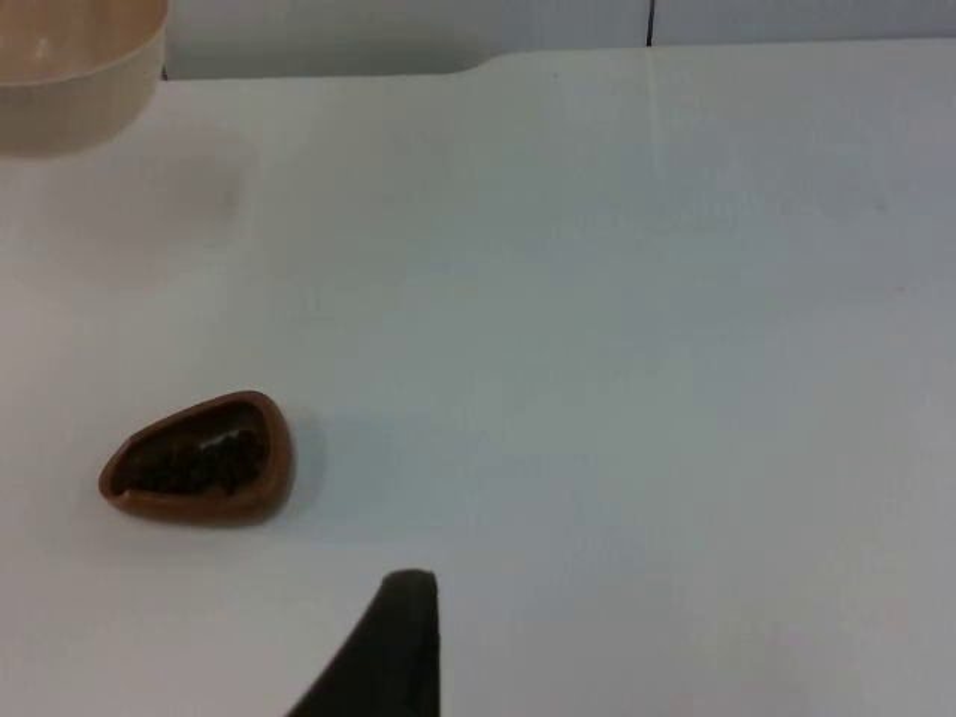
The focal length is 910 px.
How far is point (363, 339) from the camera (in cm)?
53.9
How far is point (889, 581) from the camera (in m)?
0.418
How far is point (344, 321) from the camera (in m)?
0.550
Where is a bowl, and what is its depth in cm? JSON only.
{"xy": [254, 411], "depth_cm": 48.1}
